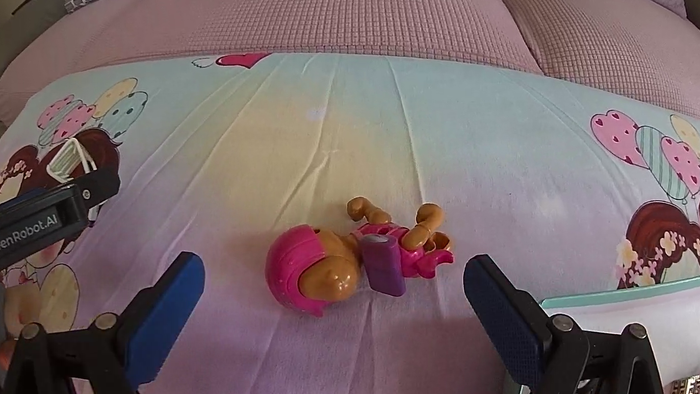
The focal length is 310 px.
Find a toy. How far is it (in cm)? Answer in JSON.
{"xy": [313, 267], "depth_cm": 11.4}
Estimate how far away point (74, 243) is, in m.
0.17
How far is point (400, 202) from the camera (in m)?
0.16
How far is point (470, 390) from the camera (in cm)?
10.0
